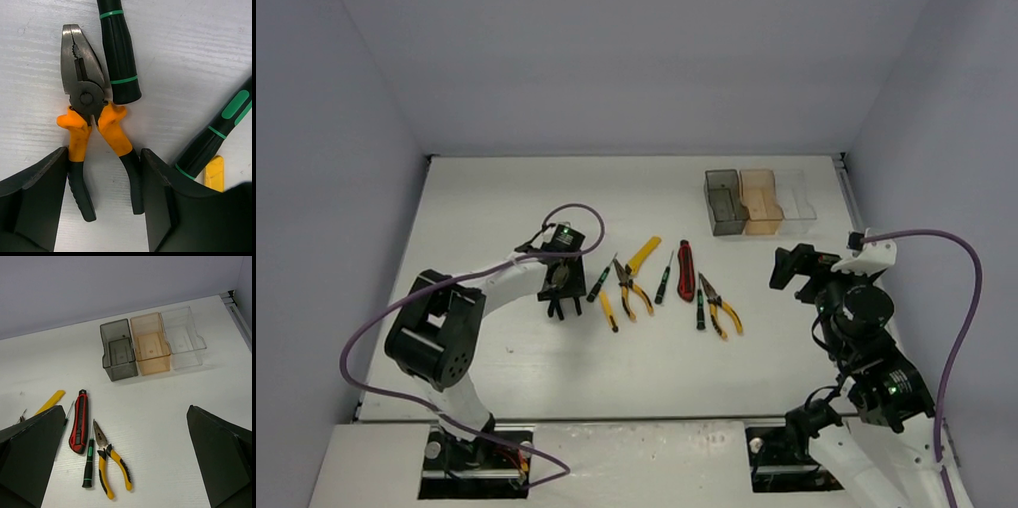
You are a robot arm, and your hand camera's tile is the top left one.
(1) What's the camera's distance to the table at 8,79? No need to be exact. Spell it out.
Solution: Twelve centimetres
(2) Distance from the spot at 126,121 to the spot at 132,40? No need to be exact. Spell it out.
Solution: Five centimetres
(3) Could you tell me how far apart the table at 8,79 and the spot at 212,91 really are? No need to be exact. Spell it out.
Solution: Thirteen centimetres
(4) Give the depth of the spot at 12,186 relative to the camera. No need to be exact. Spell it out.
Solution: Seven centimetres
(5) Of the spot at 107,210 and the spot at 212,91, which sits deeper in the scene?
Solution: The spot at 107,210
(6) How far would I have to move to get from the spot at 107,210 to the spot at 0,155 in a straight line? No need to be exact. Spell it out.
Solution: Nine centimetres
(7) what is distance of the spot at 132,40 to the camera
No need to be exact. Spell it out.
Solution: Twelve centimetres
